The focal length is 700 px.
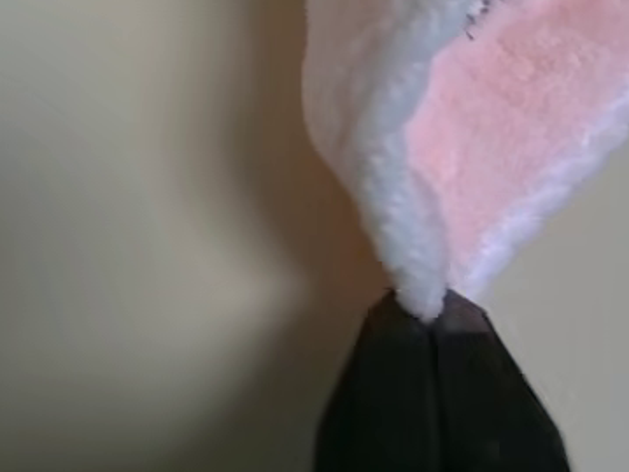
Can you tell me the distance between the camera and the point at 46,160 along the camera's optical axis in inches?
4.69

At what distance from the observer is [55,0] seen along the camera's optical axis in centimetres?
13.1

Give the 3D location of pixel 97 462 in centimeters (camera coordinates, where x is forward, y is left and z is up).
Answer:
(11.0, 3.4, -3.6)

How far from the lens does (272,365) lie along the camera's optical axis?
129 mm

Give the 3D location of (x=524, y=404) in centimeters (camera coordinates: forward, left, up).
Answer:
(8.2, -2.6, -2.1)

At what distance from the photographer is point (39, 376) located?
0.109 m

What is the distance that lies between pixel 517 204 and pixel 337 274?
3.9cm

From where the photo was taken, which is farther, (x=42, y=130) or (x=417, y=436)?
(x=42, y=130)

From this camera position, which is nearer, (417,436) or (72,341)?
(417,436)

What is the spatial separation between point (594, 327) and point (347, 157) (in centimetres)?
9.9

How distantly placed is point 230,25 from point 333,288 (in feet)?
0.200

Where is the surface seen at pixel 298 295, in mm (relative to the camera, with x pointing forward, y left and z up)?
(137, 3, -12)

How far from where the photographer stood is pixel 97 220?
12.0 centimetres

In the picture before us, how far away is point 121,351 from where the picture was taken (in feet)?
0.381

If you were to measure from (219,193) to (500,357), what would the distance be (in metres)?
0.066

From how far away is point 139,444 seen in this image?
0.113 metres

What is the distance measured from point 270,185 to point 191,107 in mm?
22

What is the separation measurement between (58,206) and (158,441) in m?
0.042

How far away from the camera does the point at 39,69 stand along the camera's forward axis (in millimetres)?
124

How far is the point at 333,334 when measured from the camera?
5.47 inches
